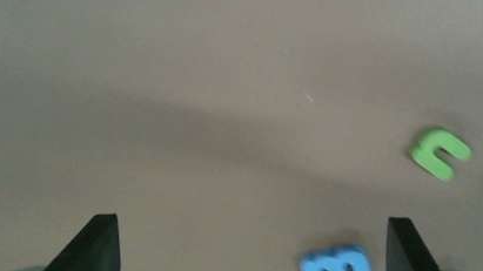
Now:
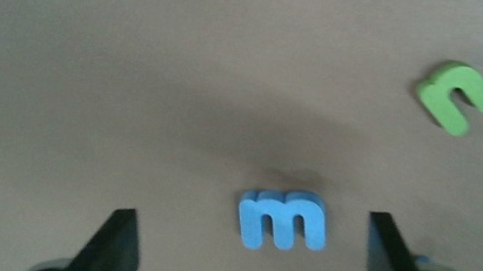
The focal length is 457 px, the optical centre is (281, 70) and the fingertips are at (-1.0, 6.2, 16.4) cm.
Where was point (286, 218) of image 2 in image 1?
[339, 268]
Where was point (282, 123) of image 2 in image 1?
[318, 198]
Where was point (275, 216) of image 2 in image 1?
[330, 268]
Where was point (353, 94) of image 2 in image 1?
[365, 166]
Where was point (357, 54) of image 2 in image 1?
[361, 137]
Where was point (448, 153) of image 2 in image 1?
[443, 193]
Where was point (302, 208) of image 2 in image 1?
[349, 258]
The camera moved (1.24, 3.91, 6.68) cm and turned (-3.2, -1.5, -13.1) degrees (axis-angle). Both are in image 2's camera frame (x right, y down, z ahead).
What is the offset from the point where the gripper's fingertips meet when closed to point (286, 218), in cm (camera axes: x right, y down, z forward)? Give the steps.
In image 1: (339, 268)
Lens distortion: small, but there's too little parallax to triangulate reliably
Estimated depth ≈ 19.3 cm
Right of the camera = (x - centre x) × depth / focal length = (286 - 281) × 19.3 / 457 = 0.2 cm
Down from the camera = (y - centre y) × depth / focal length = (218 - 70) × 19.3 / 457 = 6.3 cm
From the fingertips = (right, down, depth) - fingertips = (0.2, 6.3, 19.3) - (-1.0, 6.2, 16.4) = (1.2, 0.1, 2.9) cm
Between the fingers? no
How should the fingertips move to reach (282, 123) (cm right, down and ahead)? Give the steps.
In image 1: (318, 198)
Lens distortion: small
Corrected for the turn = (318, 198) rotated by (3.2, 1.5, 13.1) degrees = (303, 178)
Disparity in y = 178 - 123 = 55 px
Pixels from centre = 178 - 70 = 108 px
Depth = (focal length × move down - pixels from centre × move ahead) / disparity = (457 × 3.91 - 108 × 6.68) / 55 = (1786.87 - 721.44) / 55 = 1065.43 / 55 = 19.4 cm
Right of the camera = (x - centre x) × depth / focal length = (282 - 281) × 19.4 / 457 = 0.0 cm
Down from the camera = (y - centre y) × depth / focal length = (123 - 70) × 19.4 / 457 = 2.2 cm
From the fingertips = (right, down, depth) - fingertips = (0.0, 2.2, 19.4) - (-1.0, 6.2, 16.4) = (1.0, -4.0, 3.0) cm
Between the fingers? no
